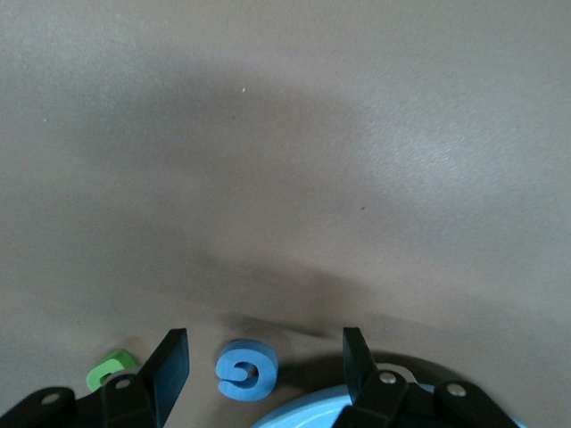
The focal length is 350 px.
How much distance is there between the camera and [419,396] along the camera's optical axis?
0.351 feet

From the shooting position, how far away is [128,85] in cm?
15.3

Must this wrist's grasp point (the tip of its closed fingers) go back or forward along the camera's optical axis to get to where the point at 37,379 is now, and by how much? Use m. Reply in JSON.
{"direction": "forward", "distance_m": 0.027}

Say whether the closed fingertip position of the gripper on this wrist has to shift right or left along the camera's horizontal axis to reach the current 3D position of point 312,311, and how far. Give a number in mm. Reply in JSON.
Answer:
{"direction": "right", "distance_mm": 23}

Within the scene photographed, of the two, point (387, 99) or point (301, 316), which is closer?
point (387, 99)

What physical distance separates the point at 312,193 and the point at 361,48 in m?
0.065

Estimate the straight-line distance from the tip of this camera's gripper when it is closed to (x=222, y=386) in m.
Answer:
0.039

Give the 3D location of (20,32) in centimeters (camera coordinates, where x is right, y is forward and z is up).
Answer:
(-11.6, 15.0, 8.0)

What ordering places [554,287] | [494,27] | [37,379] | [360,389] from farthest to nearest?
[37,379], [554,287], [494,27], [360,389]

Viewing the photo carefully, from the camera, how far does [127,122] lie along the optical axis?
0.156 metres

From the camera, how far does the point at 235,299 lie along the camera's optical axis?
173 mm

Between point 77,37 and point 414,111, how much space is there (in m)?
0.150

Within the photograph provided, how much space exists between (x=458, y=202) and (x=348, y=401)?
101 millimetres

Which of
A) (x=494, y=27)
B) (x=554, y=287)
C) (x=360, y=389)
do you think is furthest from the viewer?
(x=554, y=287)

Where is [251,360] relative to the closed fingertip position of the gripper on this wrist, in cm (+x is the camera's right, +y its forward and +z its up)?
(-0.7, 0.8, -1.3)

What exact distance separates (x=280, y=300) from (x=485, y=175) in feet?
0.366

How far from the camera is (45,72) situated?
153 millimetres

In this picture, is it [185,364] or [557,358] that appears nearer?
[185,364]

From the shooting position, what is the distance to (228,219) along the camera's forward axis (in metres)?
0.164

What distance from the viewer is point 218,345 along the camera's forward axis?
0.180 meters

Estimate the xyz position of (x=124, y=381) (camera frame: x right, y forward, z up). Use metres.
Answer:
(-0.052, 0.110, -0.053)

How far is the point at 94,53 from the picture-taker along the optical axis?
15.0 centimetres

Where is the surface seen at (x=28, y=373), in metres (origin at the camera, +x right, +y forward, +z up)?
(-0.144, 0.190, -0.088)

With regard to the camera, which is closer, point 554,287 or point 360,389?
point 360,389

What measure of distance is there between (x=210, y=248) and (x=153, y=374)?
6.4 cm

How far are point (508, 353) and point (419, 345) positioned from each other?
0.147 feet

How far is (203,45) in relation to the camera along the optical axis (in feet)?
0.483
